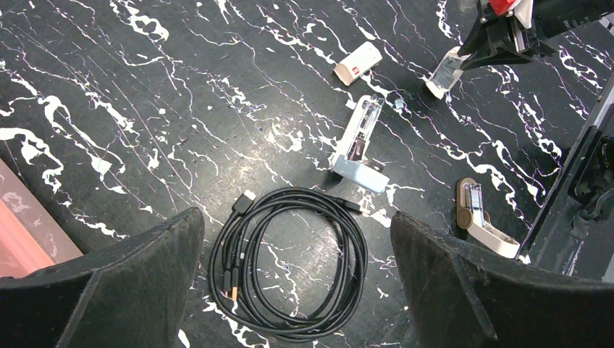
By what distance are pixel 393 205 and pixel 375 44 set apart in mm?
211

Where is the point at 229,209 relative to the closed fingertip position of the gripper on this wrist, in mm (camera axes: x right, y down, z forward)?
(-73, 17, 180)

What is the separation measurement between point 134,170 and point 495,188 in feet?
1.450

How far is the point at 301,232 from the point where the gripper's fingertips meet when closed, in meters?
0.199

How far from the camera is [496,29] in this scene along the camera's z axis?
29.6 centimetres

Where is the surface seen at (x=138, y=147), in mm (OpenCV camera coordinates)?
(-166, -30, 318)

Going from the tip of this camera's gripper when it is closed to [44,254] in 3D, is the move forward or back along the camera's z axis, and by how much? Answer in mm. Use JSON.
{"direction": "forward", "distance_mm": 43}

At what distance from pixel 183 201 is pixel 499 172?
40.5 centimetres

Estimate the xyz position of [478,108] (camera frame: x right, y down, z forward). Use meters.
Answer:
(0.248, -0.096, 0.433)

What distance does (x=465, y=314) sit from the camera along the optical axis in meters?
0.083

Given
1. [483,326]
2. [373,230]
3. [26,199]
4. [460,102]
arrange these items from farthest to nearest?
[460,102] → [373,230] → [26,199] → [483,326]

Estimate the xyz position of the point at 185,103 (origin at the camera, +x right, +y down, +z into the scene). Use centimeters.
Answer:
(-12.5, -7.9, 33.7)

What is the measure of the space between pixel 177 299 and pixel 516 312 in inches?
4.27

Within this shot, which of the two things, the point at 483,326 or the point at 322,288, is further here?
the point at 322,288

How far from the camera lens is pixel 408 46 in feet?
1.381

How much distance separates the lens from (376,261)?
14.14 inches

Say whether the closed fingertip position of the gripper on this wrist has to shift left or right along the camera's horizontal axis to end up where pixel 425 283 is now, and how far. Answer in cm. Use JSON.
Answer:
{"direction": "right", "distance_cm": 4.6}

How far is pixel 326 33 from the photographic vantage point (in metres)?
0.394

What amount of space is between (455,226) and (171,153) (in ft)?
1.137

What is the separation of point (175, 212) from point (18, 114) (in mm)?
174

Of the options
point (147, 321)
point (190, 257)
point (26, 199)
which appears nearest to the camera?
point (147, 321)

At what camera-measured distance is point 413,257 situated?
120 millimetres

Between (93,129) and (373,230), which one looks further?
(373,230)

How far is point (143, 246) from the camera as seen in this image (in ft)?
0.310

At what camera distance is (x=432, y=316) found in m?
0.102

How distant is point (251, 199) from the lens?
0.330 m

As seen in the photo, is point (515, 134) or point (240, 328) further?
point (515, 134)
